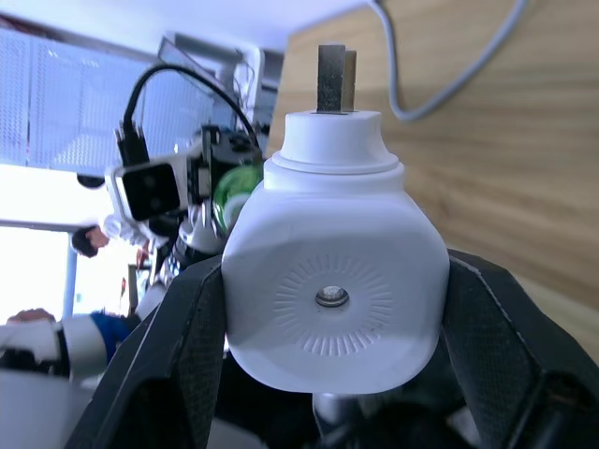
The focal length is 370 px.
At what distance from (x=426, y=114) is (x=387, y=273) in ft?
0.993

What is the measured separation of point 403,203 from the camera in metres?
0.085

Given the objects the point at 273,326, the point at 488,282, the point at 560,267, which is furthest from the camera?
the point at 560,267

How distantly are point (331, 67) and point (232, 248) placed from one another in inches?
1.97

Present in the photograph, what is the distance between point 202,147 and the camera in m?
0.273

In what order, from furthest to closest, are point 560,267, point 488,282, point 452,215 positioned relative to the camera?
point 452,215 > point 560,267 > point 488,282

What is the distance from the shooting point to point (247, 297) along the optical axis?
90 millimetres

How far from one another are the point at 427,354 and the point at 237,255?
0.055 metres

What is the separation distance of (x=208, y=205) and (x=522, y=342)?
27.1 centimetres

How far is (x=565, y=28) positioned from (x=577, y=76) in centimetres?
3.7

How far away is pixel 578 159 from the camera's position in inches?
9.04

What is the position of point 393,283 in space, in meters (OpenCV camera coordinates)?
(0.022, 0.014, 0.087)

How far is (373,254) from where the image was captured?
0.084m

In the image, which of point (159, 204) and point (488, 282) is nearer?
point (488, 282)

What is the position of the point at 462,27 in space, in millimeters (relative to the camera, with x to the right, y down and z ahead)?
(140, -174, 317)

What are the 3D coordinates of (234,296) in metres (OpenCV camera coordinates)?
(-0.017, 0.018, 0.090)

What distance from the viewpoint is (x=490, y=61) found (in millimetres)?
289

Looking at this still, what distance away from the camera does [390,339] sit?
9.4cm

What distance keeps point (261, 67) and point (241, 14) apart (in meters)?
0.254

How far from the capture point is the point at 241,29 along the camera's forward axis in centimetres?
73.1

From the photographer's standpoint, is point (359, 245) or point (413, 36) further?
point (413, 36)

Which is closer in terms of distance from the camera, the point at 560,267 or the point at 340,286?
the point at 340,286

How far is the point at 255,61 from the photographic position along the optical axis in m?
0.899
